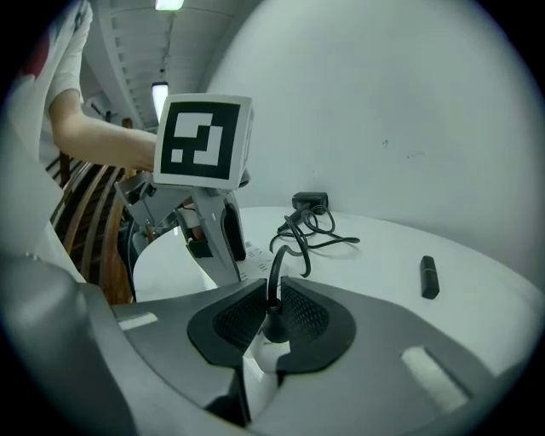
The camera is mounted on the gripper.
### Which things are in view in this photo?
The photo shows a gripper, a cube bearing a black-and-white marker, a black cable with an adapter, a small dark object on a white table, and part of a person.

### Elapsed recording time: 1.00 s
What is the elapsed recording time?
The elapsed recording time is 1.00 s.

### How far from the camera would you say the strip at (255, 264) is (mm)?
approximately 179 millimetres

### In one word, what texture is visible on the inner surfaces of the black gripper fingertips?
Textured

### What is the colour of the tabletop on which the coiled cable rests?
White

### i need the depth for pixel (381, 253)
Answer in mm.
approximately 185 millimetres

### Estimate the camera's range to pixel (262, 193). Answer in mm.
approximately 749 millimetres

